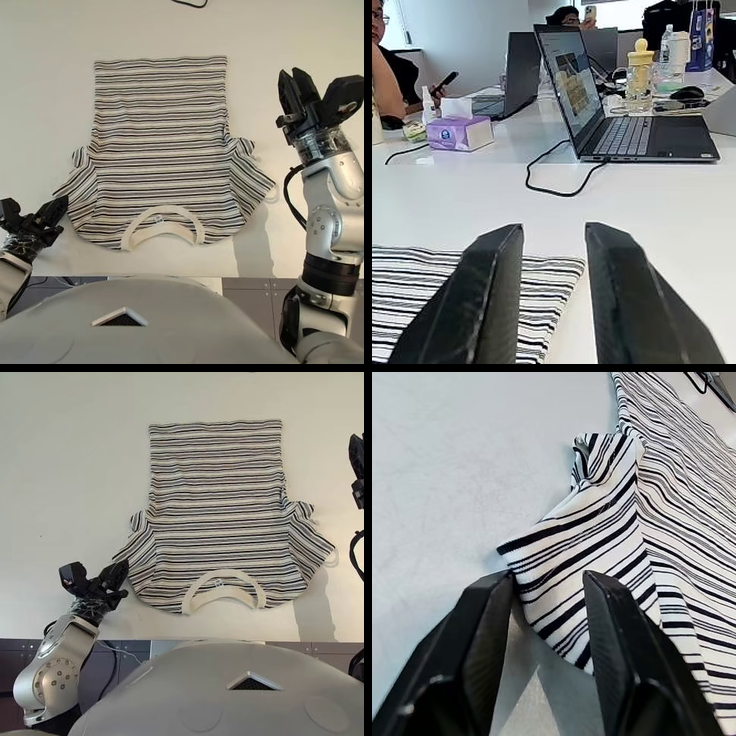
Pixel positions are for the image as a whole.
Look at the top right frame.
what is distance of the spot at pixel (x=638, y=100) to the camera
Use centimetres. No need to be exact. 100 cm
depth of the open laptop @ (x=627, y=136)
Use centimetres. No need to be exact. 73 cm
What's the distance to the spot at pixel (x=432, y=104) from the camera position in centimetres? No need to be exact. 101 cm
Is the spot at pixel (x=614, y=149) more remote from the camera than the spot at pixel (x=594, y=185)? yep
